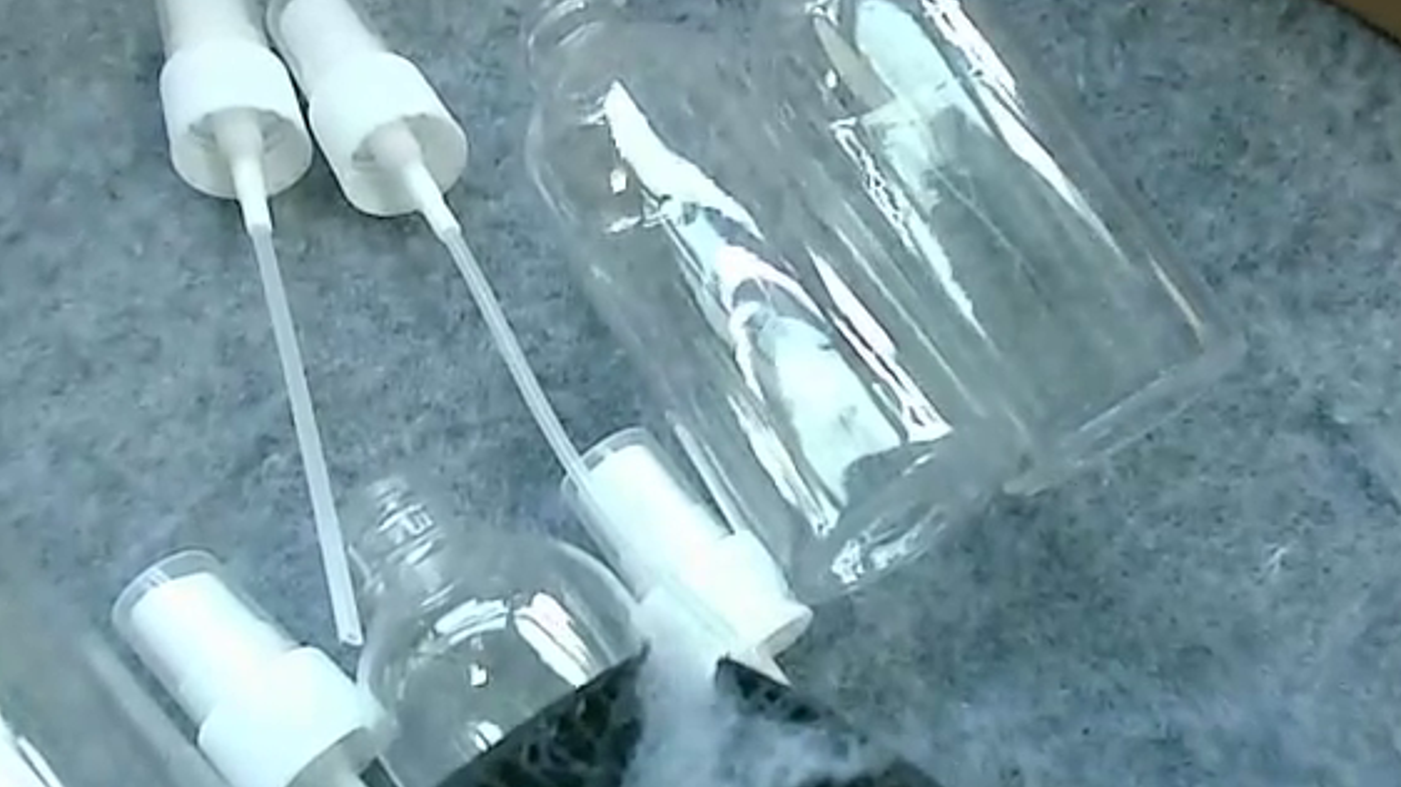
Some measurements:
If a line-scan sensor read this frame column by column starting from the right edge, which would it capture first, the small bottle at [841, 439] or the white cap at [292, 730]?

the small bottle

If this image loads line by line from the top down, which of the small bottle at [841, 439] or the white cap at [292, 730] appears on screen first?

the small bottle

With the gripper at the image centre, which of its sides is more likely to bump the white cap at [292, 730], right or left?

left

